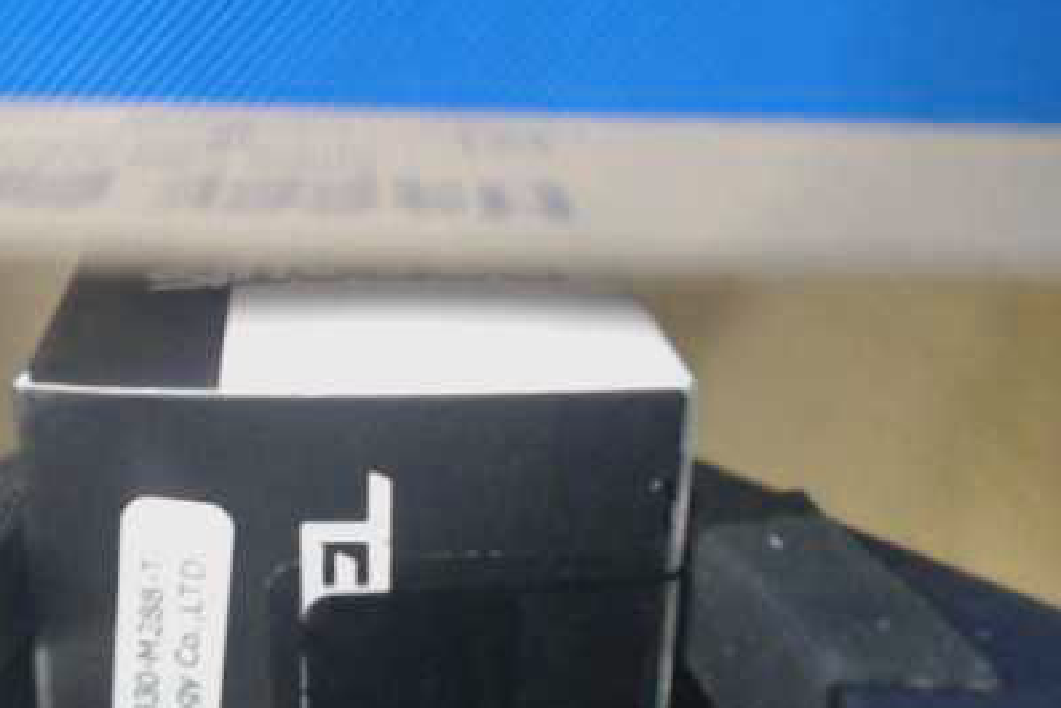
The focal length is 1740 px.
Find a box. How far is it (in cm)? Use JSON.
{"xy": [359, 522], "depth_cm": 12.3}
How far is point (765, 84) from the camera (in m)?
0.190
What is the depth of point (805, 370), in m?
0.205
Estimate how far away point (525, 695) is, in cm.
12.7
